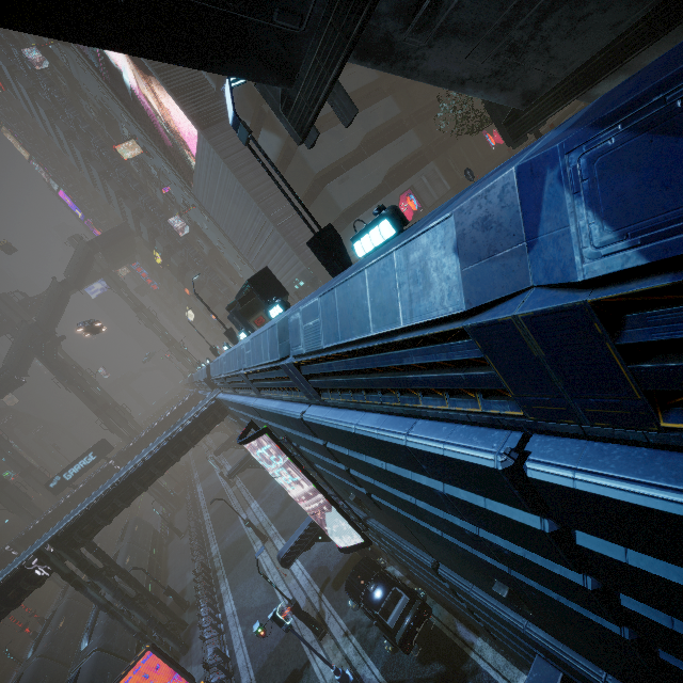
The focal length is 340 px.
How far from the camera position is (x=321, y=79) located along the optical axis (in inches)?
234

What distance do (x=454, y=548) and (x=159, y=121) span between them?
1570 inches

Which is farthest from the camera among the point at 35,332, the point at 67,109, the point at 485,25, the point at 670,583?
the point at 35,332

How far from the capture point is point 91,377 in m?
63.8

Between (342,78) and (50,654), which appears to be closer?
(342,78)

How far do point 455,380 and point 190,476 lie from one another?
68.2 metres

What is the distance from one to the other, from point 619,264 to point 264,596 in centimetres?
2809

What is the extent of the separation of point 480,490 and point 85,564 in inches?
1089

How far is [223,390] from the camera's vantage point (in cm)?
2266

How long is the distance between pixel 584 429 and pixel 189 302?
7872 cm

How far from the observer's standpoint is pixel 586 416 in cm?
275

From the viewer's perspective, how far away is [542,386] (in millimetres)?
2859

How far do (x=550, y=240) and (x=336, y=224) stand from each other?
1002 inches

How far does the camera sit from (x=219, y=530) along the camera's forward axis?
3566 centimetres

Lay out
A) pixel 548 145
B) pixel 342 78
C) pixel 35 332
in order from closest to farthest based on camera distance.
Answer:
pixel 548 145, pixel 342 78, pixel 35 332

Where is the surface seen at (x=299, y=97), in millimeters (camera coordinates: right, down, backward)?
(-807, -4669, -6539)

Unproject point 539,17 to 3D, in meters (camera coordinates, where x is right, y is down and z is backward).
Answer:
(3.99, -6.53, -6.88)

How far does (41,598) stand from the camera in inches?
2303

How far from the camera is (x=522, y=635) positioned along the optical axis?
751 centimetres

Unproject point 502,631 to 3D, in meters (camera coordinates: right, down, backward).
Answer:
(4.13, 7.46, -8.79)

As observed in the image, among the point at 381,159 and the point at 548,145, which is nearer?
the point at 548,145

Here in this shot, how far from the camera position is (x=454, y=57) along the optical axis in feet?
24.6
